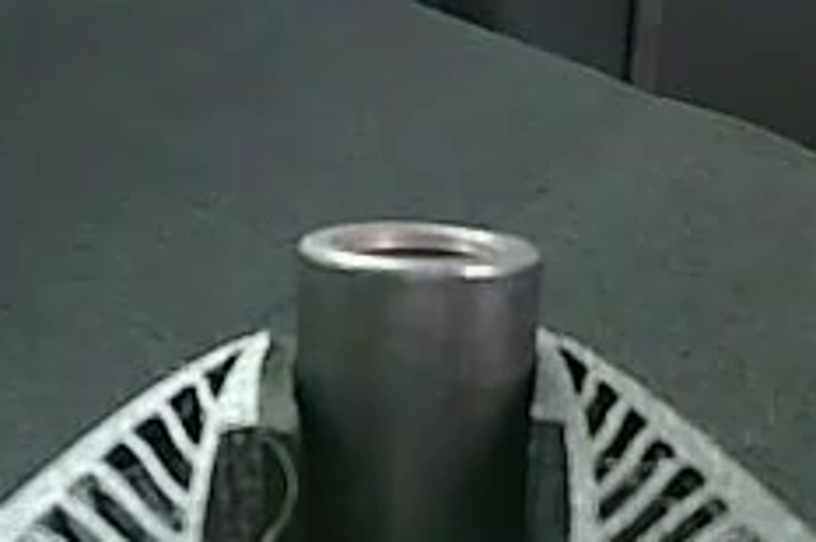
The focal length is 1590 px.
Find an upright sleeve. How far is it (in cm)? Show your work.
Pixel: (411, 505)
Opposite edges: (307, 472), (528, 475)
Size in pixels = sqrt((528 - 307)^2 + (475 - 472)^2) = 221 px
Actual size: about 1.8 cm
Depth = focal length * actual size / size in pixels = 1590 * 1.8 / 221 = 13.0 cm
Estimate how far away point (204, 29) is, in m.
0.515
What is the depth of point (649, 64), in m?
0.887
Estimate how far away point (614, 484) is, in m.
0.116
